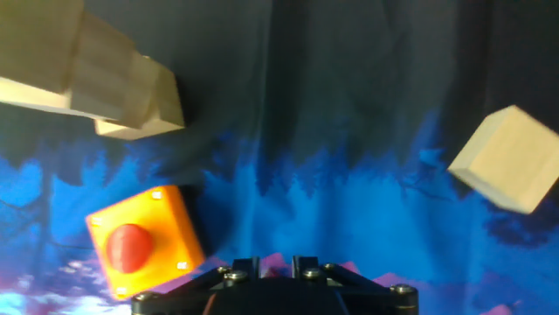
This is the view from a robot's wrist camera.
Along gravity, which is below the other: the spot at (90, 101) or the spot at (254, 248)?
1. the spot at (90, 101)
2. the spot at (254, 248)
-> 2
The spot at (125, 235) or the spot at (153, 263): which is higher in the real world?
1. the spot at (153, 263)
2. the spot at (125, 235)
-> 2
